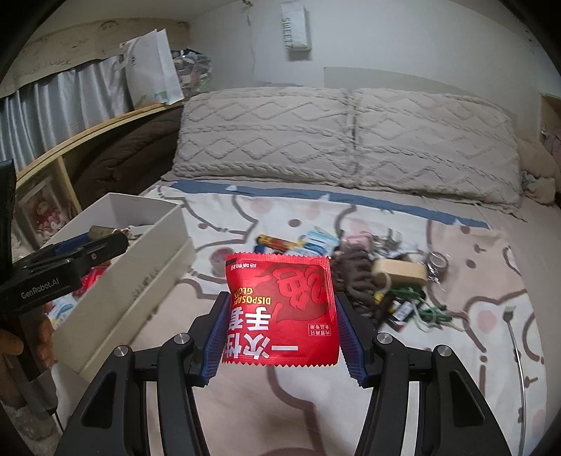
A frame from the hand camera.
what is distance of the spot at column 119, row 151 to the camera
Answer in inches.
roughly 20.1 inches
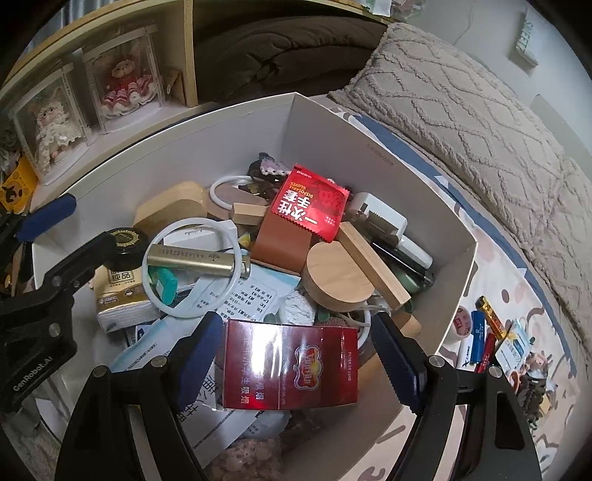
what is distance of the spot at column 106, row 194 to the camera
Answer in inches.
roughly 5.6 inches
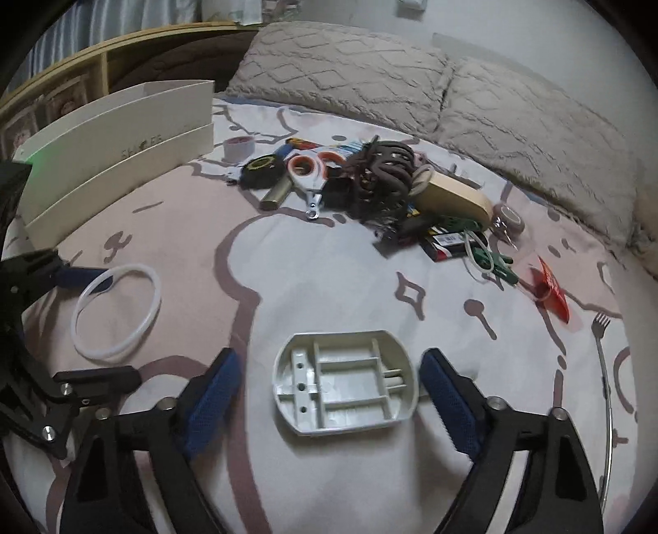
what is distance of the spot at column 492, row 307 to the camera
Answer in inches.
roughly 6.6 inches
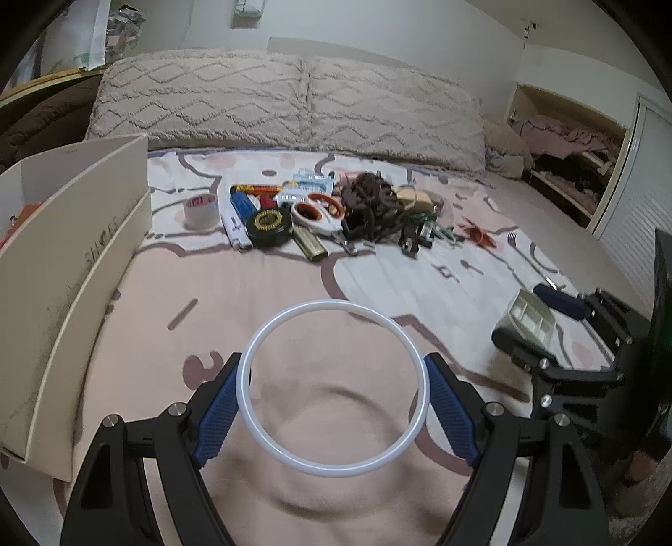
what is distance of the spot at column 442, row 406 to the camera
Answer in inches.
roughly 3.4 inches
